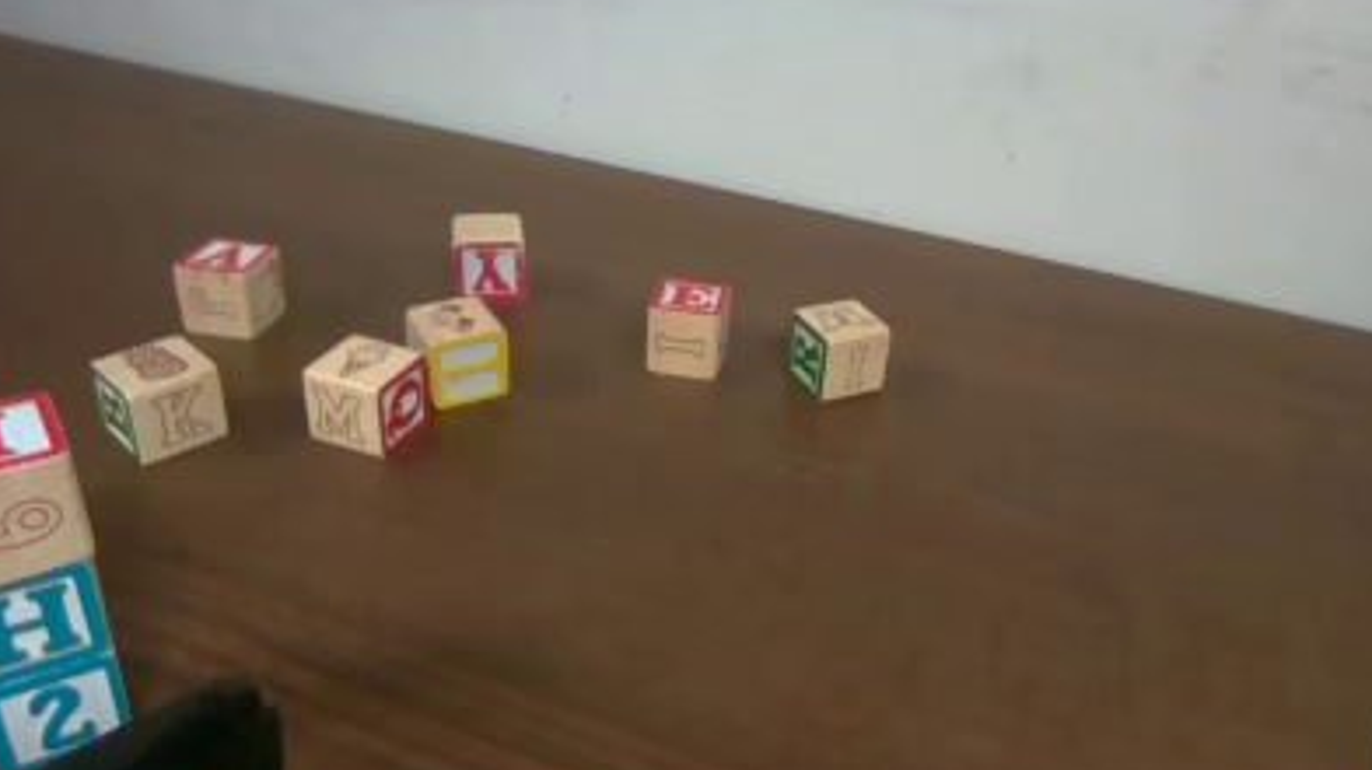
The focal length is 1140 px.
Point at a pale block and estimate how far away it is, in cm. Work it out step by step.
Position in the image: (159, 397)
Edges: (102, 418), (218, 379)
Size in pixels = √((218 - 102)² + (418 - 379)²) = 122 px
Physical size ≈ 4.1 cm
Distance = focal length · physical size / size in pixels = 1140 · 4.1 / 122 = 38.3 cm
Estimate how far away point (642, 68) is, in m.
0.657
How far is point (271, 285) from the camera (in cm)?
47.5
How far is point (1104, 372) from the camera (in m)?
0.530
